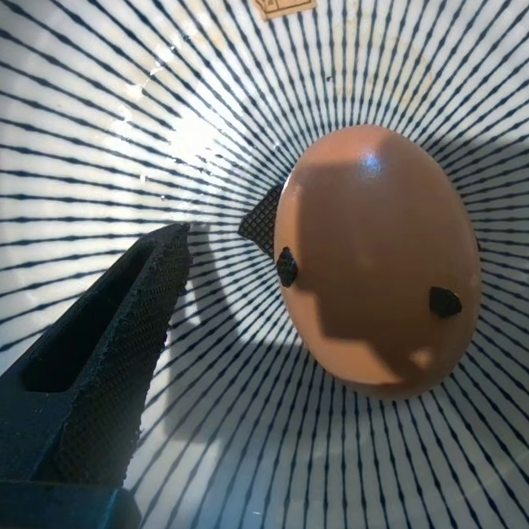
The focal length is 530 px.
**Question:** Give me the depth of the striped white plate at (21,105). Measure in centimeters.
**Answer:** About 11.4 centimeters

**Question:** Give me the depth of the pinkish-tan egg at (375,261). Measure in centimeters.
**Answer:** About 9.7 centimeters

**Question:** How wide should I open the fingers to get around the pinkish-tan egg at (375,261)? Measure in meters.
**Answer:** About 0.040 meters

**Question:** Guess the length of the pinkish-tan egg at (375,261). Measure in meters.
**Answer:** About 0.057 meters

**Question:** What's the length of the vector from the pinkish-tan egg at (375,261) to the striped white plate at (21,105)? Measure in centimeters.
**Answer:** About 8.6 centimeters

